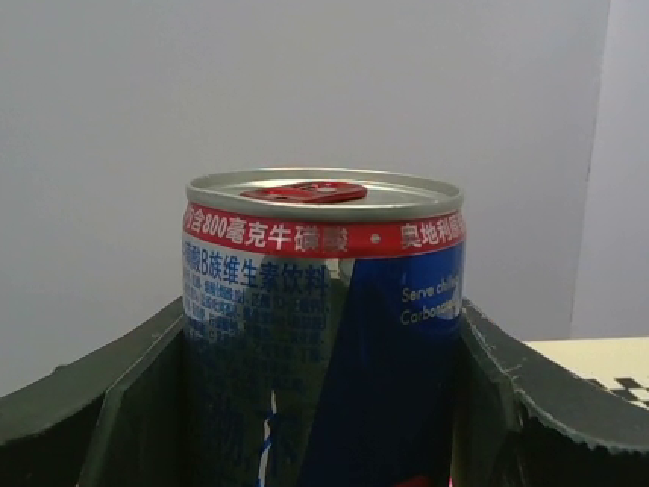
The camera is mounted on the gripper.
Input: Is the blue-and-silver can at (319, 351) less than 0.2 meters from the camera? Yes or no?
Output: yes
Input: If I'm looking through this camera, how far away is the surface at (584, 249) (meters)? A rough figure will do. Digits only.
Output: 0.66
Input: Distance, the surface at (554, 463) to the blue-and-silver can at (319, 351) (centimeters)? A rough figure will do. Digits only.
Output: 5
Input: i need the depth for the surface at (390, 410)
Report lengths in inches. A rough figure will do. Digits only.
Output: 4
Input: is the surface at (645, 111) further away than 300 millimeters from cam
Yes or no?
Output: yes
